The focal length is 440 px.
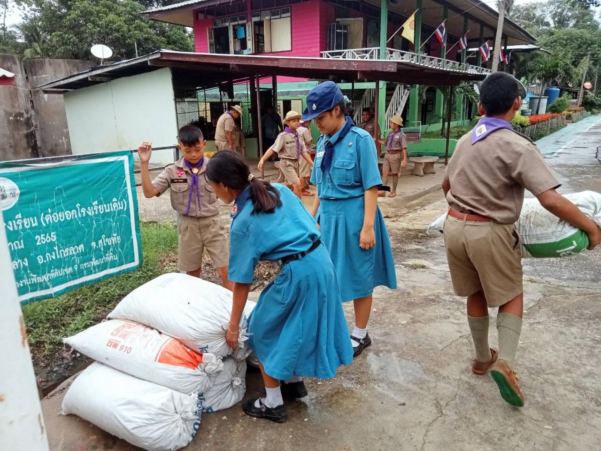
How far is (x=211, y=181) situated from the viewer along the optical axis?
1.98 metres

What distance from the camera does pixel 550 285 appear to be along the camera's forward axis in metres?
3.81

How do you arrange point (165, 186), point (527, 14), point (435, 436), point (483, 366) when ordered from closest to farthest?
point (435, 436) → point (483, 366) → point (165, 186) → point (527, 14)

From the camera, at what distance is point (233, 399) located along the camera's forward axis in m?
2.31

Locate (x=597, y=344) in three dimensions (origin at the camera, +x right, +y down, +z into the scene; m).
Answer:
(1.90, 0.76, 2.80)

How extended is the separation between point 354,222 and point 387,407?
1026 millimetres

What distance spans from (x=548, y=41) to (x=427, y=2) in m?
22.9

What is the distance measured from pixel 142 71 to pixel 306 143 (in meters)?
5.56

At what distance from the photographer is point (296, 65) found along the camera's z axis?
8867 mm

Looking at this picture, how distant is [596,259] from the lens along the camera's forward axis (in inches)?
176

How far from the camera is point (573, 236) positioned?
209cm

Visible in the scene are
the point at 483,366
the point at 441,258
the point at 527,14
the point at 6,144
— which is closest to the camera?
the point at 483,366

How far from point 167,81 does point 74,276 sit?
832 cm

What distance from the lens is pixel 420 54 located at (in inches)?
598

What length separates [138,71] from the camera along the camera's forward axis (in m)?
11.1

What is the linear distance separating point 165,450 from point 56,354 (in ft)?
4.63

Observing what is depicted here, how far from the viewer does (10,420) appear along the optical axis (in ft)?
2.55

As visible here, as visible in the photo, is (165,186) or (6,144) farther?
(6,144)

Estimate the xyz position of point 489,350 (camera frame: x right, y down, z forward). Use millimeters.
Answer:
(1074, 713, 2490)

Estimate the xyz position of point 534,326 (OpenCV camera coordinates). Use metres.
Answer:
(1.64, 0.71, 3.06)

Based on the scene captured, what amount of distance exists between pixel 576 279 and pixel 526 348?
5.31 ft

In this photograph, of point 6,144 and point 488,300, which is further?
point 6,144

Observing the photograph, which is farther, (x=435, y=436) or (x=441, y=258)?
(x=441, y=258)
